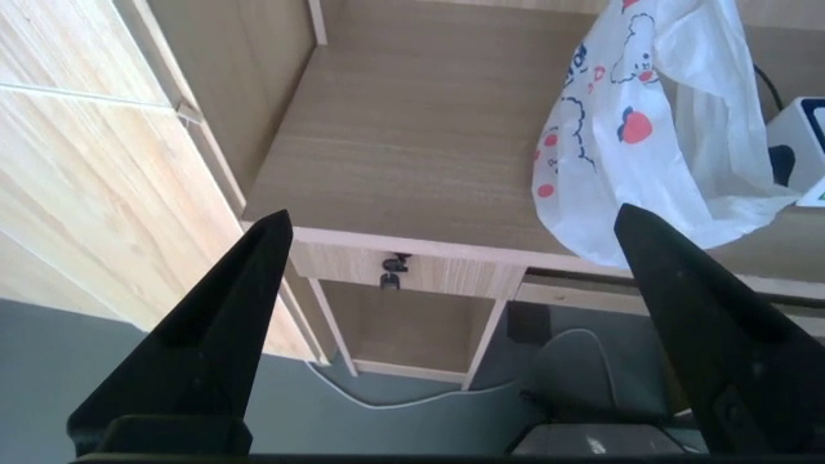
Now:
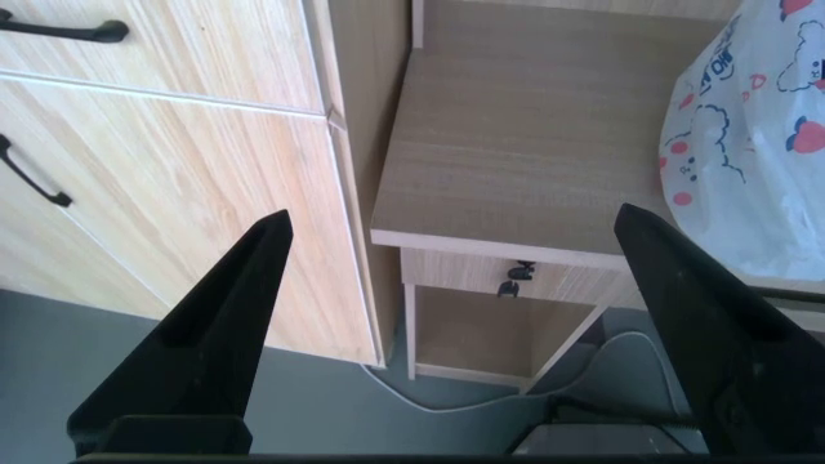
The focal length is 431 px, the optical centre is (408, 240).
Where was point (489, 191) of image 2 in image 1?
[364, 183]
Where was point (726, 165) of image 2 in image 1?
[582, 157]
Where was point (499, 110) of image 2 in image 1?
[391, 104]
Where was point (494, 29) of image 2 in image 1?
[404, 25]
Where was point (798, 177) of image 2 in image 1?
[628, 166]
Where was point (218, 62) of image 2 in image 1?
[55, 54]
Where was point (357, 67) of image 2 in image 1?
[216, 61]
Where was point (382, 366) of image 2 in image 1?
[325, 363]
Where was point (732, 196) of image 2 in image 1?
[582, 186]
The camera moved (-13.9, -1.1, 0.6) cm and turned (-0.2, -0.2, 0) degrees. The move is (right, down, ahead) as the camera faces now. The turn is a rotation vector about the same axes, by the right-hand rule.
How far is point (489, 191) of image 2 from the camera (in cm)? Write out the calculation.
Match in image 1: (364, 183)
Lens distortion: small
With the camera's turn undone = (364, 183) rotated by (0.2, 0.2, 0) degrees = (365, 181)
Parallax in x = 365 − 489 = -124 px
Pixels from centre = 365 − 408 = -43 px
Depth = (focal length × move right − pixels from centre × move ahead) ÷ parallax = (431 × (-13.9) − (-43) × 0.6) ÷ (-124) = (-5990.9 − (-25.8)) ÷ (-124) = -5965.1 ÷ (-124) = 48.1 cm
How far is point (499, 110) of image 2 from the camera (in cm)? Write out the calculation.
Match in image 1: (391, 104)
Lens distortion: small
With the camera's turn undone = (391, 104) rotated by (0.2, 0.2, 0) degrees = (392, 102)
Parallax in x = 392 − 499 = -107 px
Pixels from centre = 392 − 408 = -16 px
Depth = (focal length × move right − pixels from centre × move ahead) ÷ parallax = (431 × (-13.9) − (-16) × 0.6) ÷ (-107) = (-5990.9 − (-9.6)) ÷ (-107) = -5981.3 ÷ (-107) = 55.9 cm
